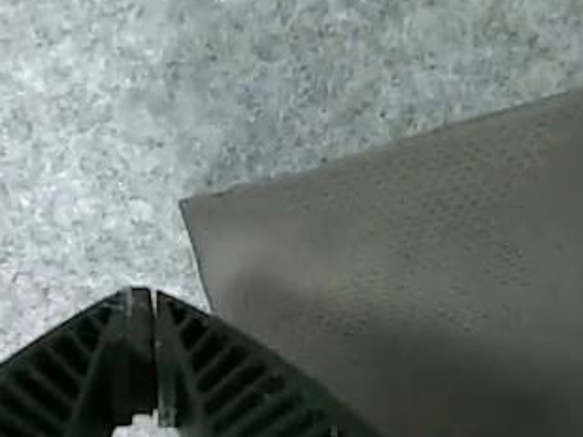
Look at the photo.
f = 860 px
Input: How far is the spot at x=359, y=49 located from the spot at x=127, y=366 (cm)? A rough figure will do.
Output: 7
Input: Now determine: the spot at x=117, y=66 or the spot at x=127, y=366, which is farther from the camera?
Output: spot at x=117, y=66
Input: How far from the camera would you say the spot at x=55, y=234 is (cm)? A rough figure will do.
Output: 15
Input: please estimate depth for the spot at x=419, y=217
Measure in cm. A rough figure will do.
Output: 15
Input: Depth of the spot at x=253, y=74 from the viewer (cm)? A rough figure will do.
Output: 15
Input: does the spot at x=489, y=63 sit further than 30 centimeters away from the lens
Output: No.
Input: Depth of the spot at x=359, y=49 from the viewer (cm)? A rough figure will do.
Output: 15
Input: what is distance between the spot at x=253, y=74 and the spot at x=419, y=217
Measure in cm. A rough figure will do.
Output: 4
